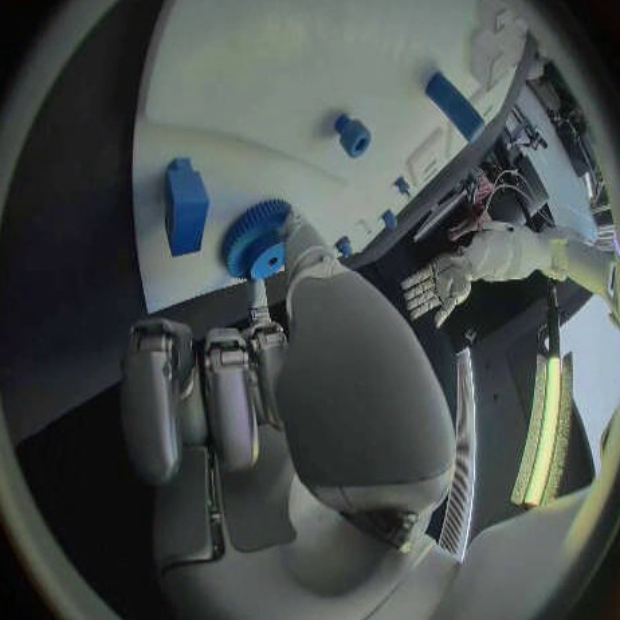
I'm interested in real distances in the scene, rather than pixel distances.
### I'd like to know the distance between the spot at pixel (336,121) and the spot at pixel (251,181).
4.9 cm.

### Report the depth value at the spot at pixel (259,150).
7.1 cm.

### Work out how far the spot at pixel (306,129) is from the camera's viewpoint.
6.3 cm.

